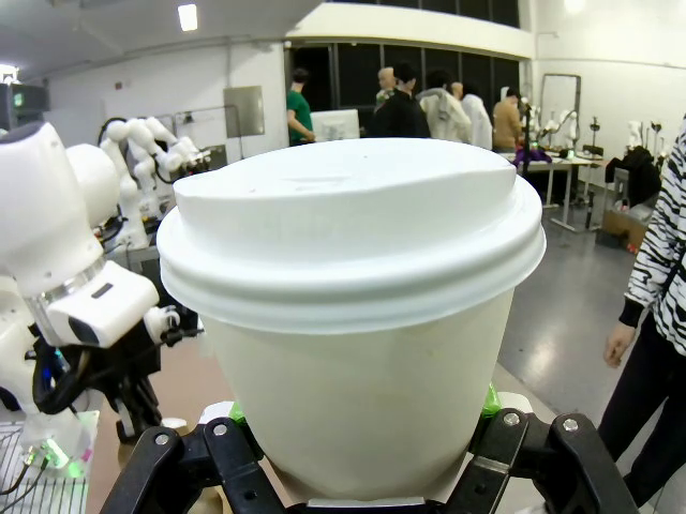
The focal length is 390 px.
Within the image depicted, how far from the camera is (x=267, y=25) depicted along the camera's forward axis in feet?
15.14

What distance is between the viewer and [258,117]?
569.4 cm

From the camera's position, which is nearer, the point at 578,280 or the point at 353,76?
the point at 578,280

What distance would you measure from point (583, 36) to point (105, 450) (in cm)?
703.3

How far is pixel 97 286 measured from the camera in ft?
0.87

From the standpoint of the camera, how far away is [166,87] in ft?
16.67

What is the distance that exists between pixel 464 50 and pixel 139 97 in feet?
18.07

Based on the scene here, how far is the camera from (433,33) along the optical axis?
5671 mm

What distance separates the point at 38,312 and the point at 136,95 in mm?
6123

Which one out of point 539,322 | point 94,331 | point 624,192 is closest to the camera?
point 94,331

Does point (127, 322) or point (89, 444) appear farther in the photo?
point (89, 444)

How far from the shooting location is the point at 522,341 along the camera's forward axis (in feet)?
7.53

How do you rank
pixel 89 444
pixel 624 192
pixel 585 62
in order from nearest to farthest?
pixel 89 444 < pixel 624 192 < pixel 585 62

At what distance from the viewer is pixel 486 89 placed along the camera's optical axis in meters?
6.38

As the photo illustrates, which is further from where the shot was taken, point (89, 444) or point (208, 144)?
point (208, 144)

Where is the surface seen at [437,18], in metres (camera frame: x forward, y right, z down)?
(5.586, 1.612, -4.223)

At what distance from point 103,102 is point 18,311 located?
227.21 inches

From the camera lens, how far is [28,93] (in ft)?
12.78

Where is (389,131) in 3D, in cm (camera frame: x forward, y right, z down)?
(283.4, 35.2, -102.6)

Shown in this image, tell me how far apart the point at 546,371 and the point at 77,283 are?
7.591 feet

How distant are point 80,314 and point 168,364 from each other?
0.69 meters

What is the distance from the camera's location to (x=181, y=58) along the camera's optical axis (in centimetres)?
500.4

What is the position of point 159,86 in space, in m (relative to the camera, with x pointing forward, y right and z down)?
(5.035, -2.796, -2.737)
